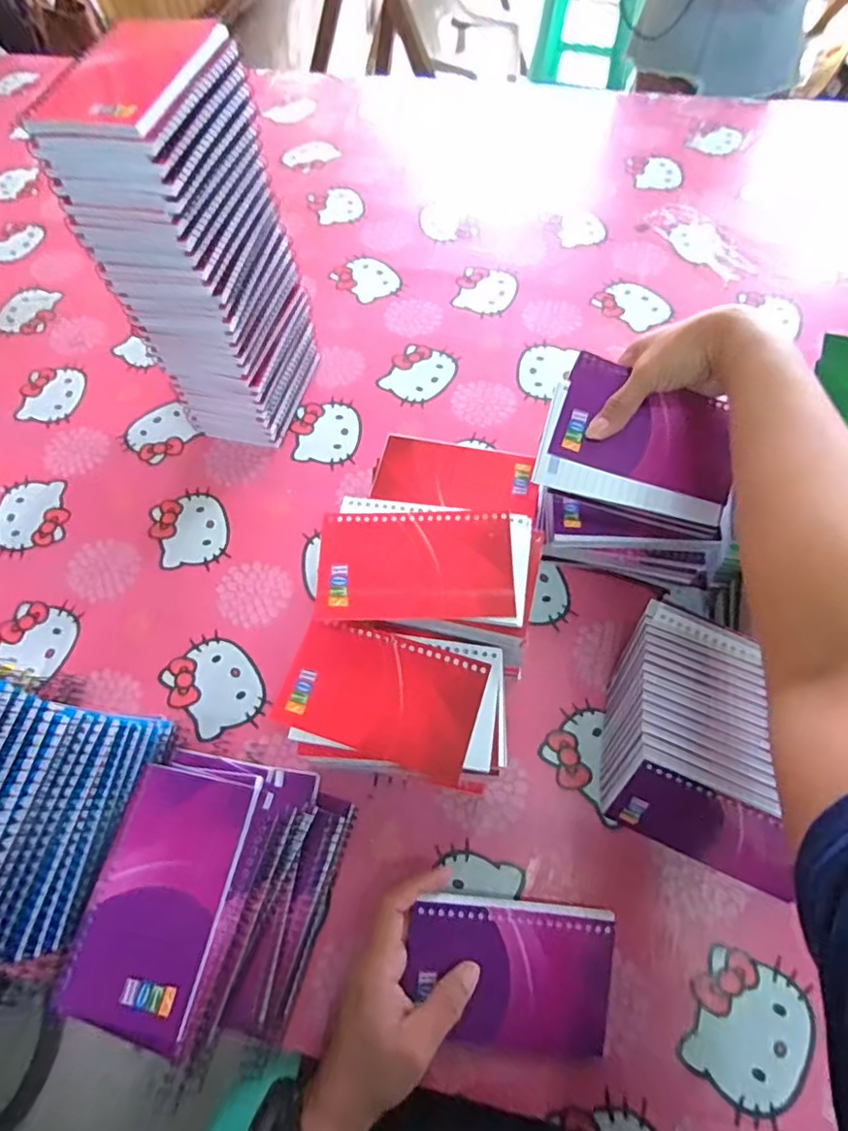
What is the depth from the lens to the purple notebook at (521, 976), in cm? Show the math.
Edge pixels: (404, 965), (610, 986)
Physical size across the line of sight ≈ 12.9 cm
Apparent size = √((610 − 404)² + (986 − 965)²) = 207 px
Focal length ≈ 560 px
Depth = focal length × physical size / apparent size = 560 × 12.9 / 207 = 34.9 cm
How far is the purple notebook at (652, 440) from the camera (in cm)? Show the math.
Edge pixels: (556, 417), (731, 471)
Physical size across the line of sight ≈ 13.3 cm
Apparent size = √((731 − 556)² + (471 − 417)²) = 183 px
Depth = focal length × physical size / apparent size = 560 × 13.3 / 183 = 40.7 cm
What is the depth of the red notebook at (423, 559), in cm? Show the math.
Edge pixels: (318, 562), (528, 567)
Physical size across the line of sight ≈ 14.3 cm
Apparent size = √((528 − 318)² + (567 − 562)²) = 210 px
Depth = focal length × physical size / apparent size = 560 × 14.3 / 210 = 38.1 cm
